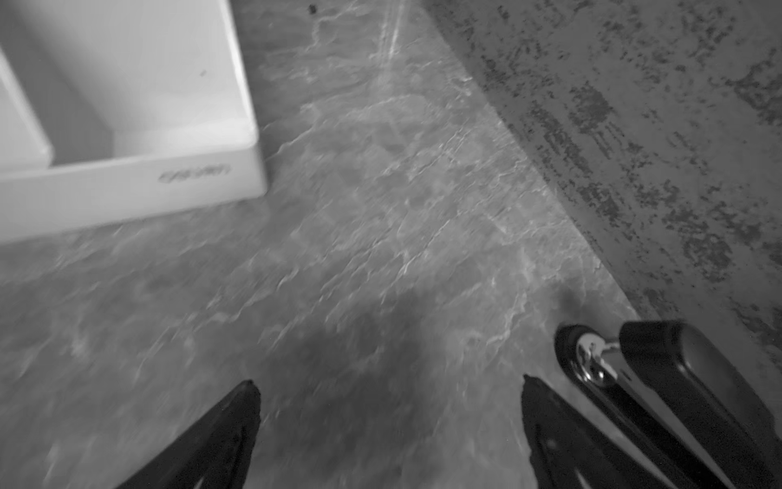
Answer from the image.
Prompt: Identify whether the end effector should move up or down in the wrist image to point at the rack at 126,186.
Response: up

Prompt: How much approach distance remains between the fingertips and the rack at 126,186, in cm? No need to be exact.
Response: 7 centimeters

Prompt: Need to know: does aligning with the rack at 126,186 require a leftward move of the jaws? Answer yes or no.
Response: yes

